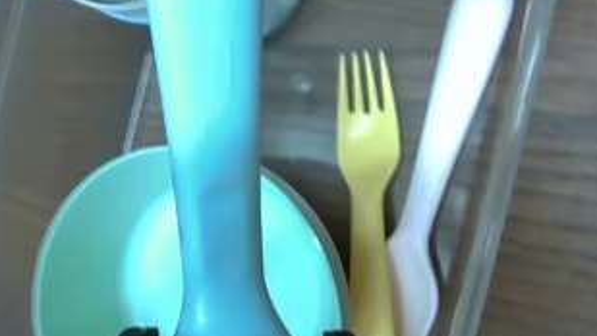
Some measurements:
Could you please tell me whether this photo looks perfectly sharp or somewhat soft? The photo looks somewhat soft and slightly blurry.
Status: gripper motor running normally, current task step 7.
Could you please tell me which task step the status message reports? The status message reports task step 7.
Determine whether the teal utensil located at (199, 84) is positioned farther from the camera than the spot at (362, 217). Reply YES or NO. NO.
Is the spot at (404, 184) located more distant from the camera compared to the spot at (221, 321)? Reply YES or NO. YES.
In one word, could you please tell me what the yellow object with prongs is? Fork
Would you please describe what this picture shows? The picture shows a close-up view of colourful tableware, including a yellow fork, a pale utensil, a blue handle-like object and a mint-green round dish, in and around a clear container on a brown wood-grain surface.
